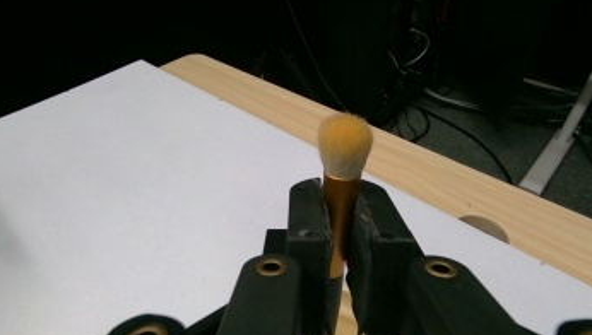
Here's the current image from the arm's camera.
> Which one is closer to the lens, the surface at x=438, y=122 or the surface at x=375, y=229, in this image?
(A) the surface at x=375, y=229 (B) the surface at x=438, y=122
(A) the surface at x=375, y=229
> Compute the norm of the vector from the surface at x=438, y=122 to the makeup brush at pixel x=343, y=188.
(A) 96.3 cm (B) 166.6 cm
(B) 166.6 cm
> What's the distance from my viewpoint to the makeup brush at pixel x=343, y=188?
(A) 31.7 cm (B) 60.0 cm (C) 16.7 cm (D) 8.8 cm
(D) 8.8 cm
> Which object lies further away from the lens, the surface at x=543, y=163 or the surface at x=363, y=260?
(A) the surface at x=543, y=163 (B) the surface at x=363, y=260
(A) the surface at x=543, y=163
> What's the range from the camera to the surface at x=490, y=152?
(A) 145.6 cm (B) 283.6 cm (C) 74.7 cm (D) 552.6 cm
(A) 145.6 cm
